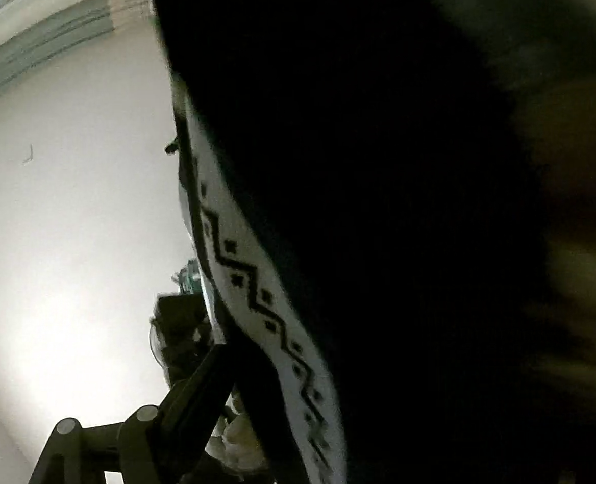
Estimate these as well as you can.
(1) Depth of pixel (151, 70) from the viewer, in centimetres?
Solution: 173.7 centimetres from the camera.
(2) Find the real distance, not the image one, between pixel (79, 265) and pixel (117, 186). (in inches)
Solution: My estimate is 20.5 inches.
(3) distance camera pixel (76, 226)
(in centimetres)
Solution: Its depth is about 160.3 centimetres.
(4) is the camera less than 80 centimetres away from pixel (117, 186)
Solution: no
